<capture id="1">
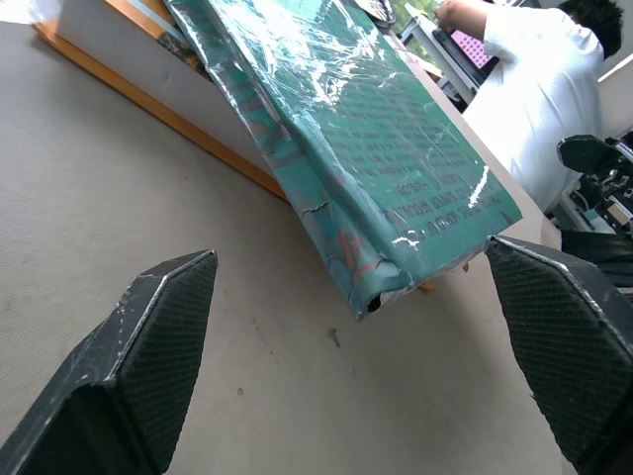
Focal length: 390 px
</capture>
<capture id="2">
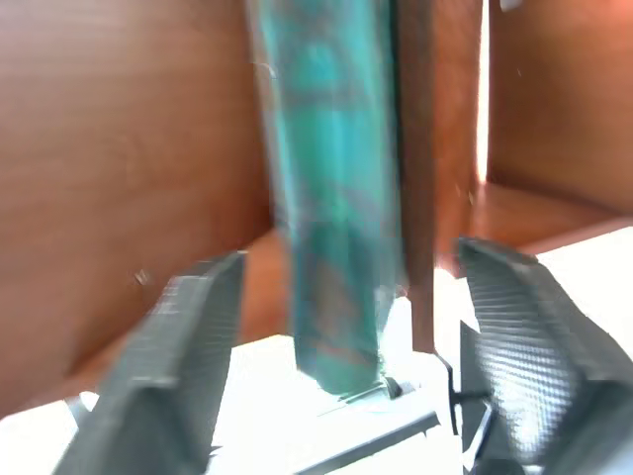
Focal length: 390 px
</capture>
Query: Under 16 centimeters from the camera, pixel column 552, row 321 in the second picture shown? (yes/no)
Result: Yes.
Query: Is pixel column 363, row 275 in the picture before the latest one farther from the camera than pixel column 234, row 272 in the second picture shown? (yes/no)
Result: Yes.
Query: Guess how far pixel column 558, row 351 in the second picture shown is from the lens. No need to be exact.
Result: 7 centimeters.
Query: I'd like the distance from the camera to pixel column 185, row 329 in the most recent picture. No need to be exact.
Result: 7 centimeters.
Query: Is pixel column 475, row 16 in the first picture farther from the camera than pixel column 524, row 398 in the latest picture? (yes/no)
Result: Yes.
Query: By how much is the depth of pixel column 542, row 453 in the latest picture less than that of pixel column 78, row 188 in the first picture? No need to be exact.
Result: 9 centimeters.
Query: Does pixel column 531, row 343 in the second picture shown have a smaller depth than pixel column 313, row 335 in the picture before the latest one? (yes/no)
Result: Yes.
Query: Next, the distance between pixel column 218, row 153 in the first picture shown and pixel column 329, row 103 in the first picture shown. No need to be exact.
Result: 8 centimeters.
